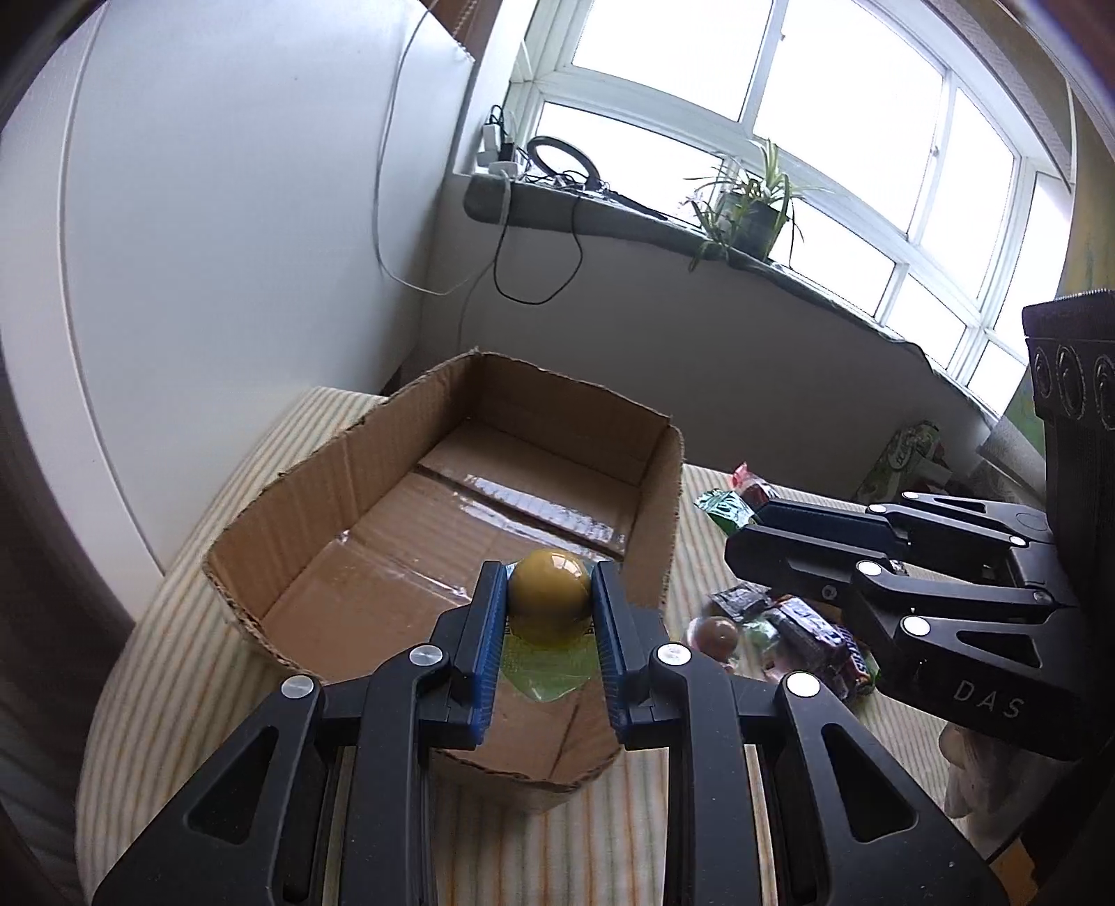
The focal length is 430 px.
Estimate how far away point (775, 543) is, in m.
0.116
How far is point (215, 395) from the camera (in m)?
0.210
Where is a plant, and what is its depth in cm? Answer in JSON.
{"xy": [737, 193], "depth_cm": 58.8}
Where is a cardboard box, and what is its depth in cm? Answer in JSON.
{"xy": [493, 457], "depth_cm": 31.5}
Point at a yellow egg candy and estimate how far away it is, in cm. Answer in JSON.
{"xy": [548, 586], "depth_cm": 11.5}
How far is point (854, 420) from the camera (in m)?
0.799
